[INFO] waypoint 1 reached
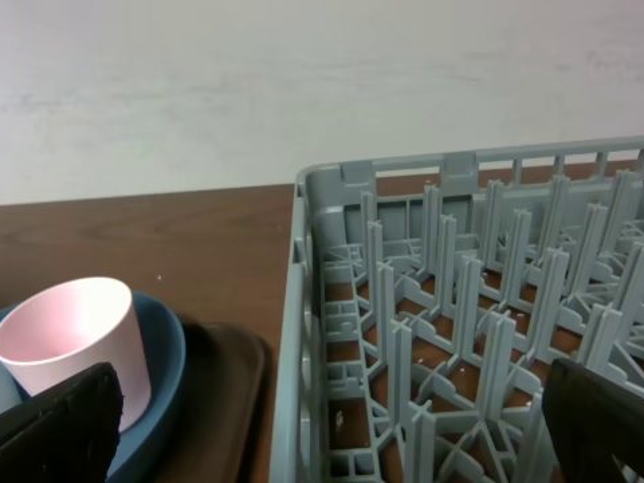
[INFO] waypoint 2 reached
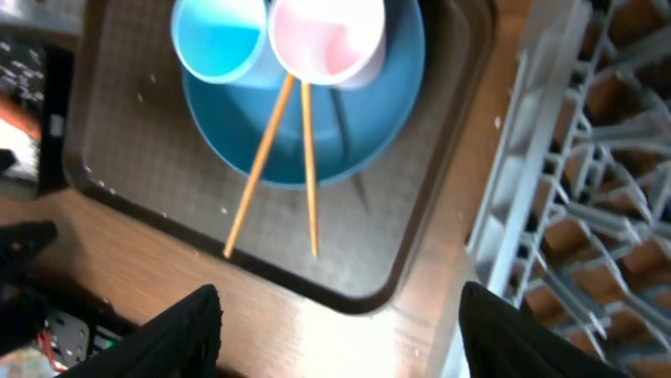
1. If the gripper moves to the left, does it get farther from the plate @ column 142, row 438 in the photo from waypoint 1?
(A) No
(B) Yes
(A) No
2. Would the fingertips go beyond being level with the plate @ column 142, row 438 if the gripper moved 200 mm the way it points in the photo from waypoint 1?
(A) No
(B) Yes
(B) Yes
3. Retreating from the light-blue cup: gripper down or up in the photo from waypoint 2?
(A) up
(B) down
(B) down
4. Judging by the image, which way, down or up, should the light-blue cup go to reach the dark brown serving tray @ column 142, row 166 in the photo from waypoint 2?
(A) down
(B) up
(A) down
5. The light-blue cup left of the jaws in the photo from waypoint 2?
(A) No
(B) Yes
(B) Yes
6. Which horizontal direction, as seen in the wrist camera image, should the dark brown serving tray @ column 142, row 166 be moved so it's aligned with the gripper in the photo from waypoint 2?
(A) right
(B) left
(A) right
